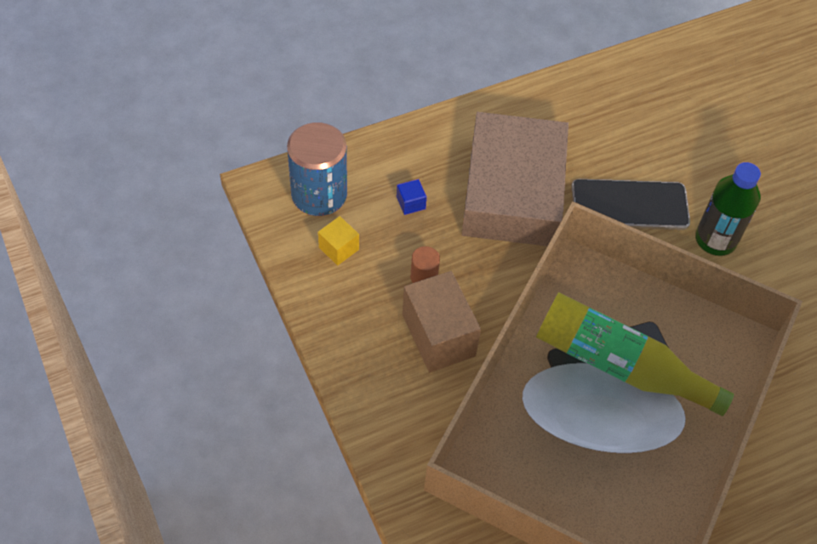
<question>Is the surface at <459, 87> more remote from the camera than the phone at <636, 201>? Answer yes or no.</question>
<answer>Yes.</answer>
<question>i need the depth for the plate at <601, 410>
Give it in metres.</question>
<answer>1.33</answer>
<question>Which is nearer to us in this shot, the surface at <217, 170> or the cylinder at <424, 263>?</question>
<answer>cylinder at <424, 263></answer>
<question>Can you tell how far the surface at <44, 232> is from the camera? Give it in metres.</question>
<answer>2.56</answer>
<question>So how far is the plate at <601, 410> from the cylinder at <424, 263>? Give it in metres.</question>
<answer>0.28</answer>
